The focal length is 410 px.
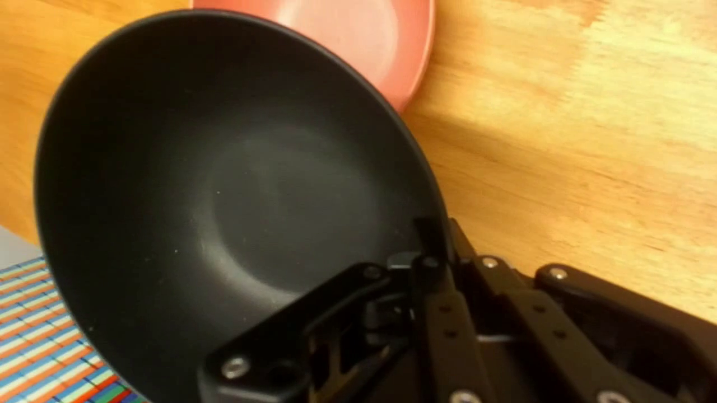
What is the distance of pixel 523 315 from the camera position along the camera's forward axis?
0.10 meters

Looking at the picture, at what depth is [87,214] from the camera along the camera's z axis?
19.8 cm

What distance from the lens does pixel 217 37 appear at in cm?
15.1

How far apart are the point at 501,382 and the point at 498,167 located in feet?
0.74

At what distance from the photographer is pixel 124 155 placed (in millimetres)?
197

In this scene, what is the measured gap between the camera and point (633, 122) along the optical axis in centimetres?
25.2

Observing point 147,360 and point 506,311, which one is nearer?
point 506,311

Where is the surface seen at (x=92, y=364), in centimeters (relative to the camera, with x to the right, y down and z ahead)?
(-43.8, 26.3, 67.2)

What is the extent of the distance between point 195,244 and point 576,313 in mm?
195

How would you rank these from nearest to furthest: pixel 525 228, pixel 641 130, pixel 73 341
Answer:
pixel 641 130
pixel 525 228
pixel 73 341

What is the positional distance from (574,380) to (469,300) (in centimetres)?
5.9

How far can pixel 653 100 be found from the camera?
0.24 meters

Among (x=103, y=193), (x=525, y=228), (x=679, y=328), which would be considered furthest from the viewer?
(x=525, y=228)

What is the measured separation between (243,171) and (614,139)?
22.6cm

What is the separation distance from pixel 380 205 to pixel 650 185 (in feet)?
0.58

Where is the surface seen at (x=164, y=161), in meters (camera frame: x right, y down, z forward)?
(-0.101, -0.022, 0.211)

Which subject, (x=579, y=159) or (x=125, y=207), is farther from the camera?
(x=579, y=159)

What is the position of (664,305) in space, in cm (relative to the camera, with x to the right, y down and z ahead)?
(7.9, 2.7, 10.7)

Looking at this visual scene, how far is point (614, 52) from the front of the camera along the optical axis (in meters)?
0.25

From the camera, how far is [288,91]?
18.1cm

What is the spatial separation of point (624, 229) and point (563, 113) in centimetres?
8.5

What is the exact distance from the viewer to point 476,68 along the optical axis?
28.2 cm
